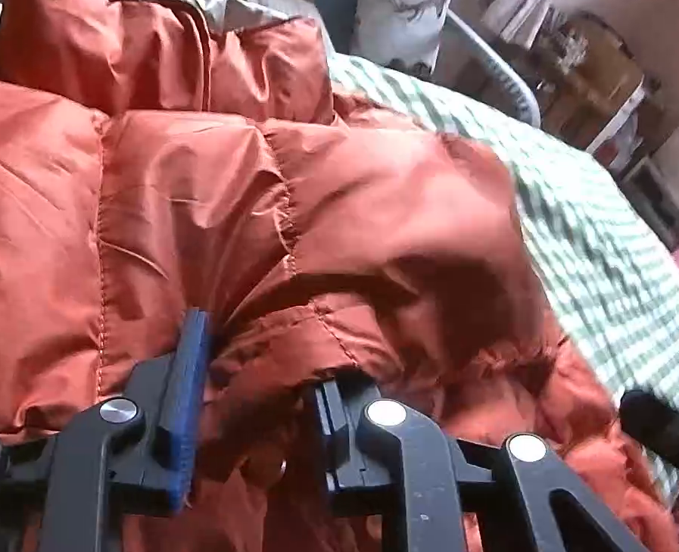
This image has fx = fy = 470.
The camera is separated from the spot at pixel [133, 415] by 73mm.
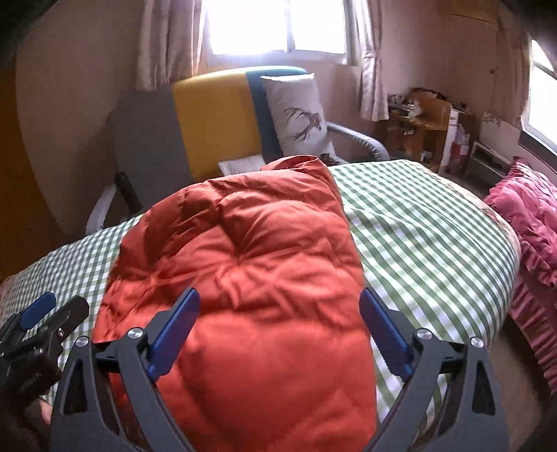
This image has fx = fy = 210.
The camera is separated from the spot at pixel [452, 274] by 259mm.
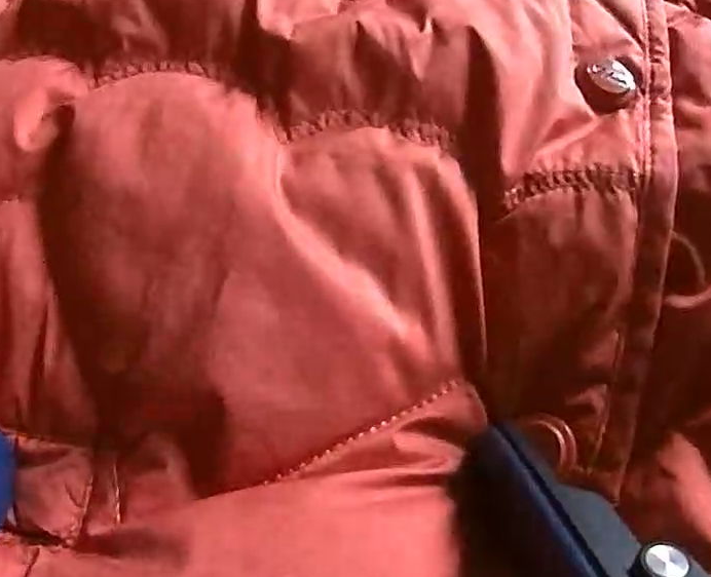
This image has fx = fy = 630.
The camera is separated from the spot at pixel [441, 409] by 125mm.
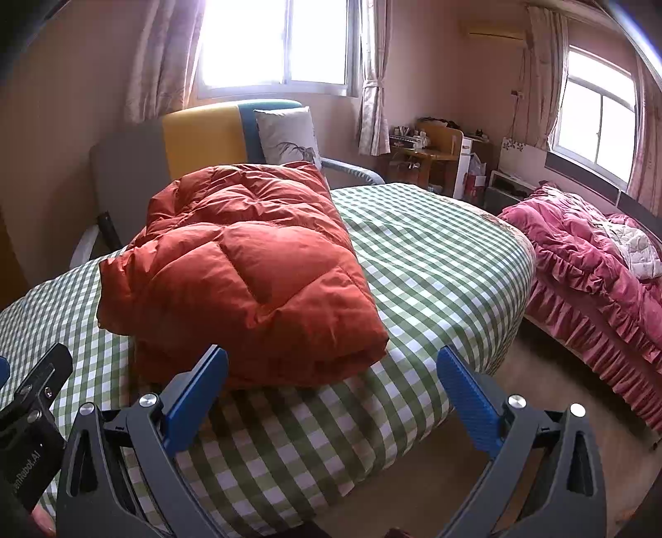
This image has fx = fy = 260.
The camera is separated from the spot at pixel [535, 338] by 949mm.
